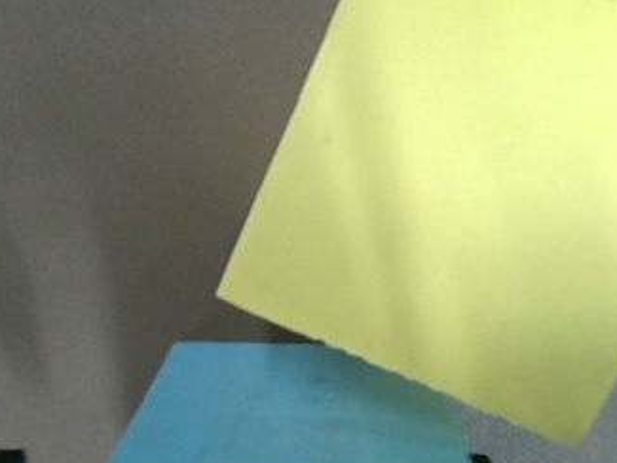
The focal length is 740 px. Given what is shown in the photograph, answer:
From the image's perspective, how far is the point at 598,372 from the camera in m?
0.111

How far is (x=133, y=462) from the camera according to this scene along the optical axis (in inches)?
4.76

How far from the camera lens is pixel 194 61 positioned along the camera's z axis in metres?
0.161

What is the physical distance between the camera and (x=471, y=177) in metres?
0.105

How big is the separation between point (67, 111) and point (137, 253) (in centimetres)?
3.6

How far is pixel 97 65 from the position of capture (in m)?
0.161

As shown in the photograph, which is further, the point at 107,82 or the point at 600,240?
the point at 107,82

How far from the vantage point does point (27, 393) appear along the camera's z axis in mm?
180

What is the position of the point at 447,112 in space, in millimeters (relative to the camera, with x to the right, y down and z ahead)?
(19, -17, 103)

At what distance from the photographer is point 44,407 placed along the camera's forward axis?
181 mm

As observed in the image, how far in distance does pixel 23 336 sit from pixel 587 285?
13.0cm

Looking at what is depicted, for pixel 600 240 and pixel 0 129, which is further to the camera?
pixel 0 129

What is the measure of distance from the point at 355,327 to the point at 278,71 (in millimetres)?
72

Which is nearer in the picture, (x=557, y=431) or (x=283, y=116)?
(x=557, y=431)

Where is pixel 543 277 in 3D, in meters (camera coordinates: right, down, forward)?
(0.034, 0.007, 0.108)

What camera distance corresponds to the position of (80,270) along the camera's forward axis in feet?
0.565

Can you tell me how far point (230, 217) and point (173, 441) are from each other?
0.057m
